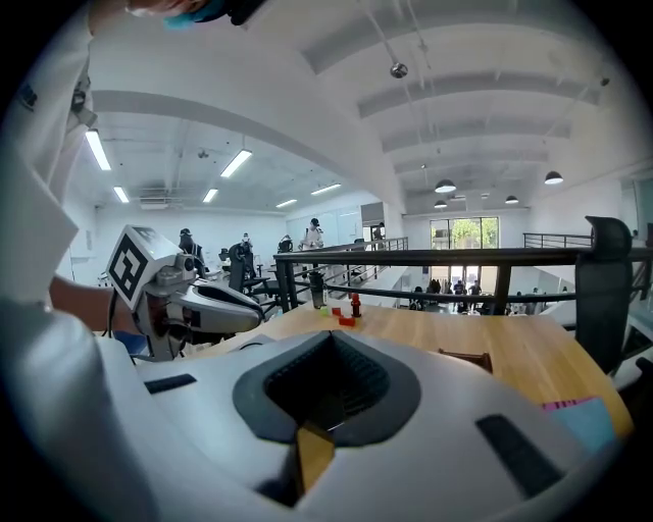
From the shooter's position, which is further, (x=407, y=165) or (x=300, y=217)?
(x=300, y=217)

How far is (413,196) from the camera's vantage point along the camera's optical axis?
18.832 ft

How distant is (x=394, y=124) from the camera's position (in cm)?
280.6

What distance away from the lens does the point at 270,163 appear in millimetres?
4005

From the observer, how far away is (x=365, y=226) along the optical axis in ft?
17.742

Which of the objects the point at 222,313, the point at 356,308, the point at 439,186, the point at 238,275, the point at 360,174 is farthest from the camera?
the point at 439,186

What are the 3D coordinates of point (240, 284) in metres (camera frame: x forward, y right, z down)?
(1.238, -0.795, 0.248)

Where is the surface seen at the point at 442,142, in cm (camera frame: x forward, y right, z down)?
(285.2, 285.4, -292.9)

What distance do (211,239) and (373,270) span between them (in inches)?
219.80

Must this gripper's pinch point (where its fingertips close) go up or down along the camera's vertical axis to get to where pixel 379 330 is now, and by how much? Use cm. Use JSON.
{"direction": "down", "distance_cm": 22.3}

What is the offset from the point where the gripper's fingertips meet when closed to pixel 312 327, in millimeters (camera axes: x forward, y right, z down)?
(495, -65, 241)

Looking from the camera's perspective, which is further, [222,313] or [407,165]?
[407,165]

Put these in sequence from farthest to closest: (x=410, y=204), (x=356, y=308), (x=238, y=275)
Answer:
(x=410, y=204) → (x=238, y=275) → (x=356, y=308)

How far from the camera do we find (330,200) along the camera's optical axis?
18.694ft

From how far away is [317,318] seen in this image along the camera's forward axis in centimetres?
67.5

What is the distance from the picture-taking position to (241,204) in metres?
5.409

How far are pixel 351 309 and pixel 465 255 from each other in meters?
0.595

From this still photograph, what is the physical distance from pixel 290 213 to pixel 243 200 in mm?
2008

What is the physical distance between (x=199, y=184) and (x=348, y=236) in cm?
568.4

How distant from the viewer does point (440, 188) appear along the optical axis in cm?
299.0

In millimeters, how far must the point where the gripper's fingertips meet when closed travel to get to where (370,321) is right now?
565

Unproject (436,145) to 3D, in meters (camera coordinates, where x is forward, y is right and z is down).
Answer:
(3.070, 2.813, -2.973)

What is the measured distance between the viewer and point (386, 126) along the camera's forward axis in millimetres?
2902

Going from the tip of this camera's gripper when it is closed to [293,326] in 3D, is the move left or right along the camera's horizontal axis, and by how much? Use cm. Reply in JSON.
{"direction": "left", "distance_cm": 15.1}

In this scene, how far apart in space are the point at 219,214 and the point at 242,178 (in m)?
1.630

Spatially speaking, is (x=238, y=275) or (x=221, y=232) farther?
(x=221, y=232)

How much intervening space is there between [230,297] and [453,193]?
712.5cm
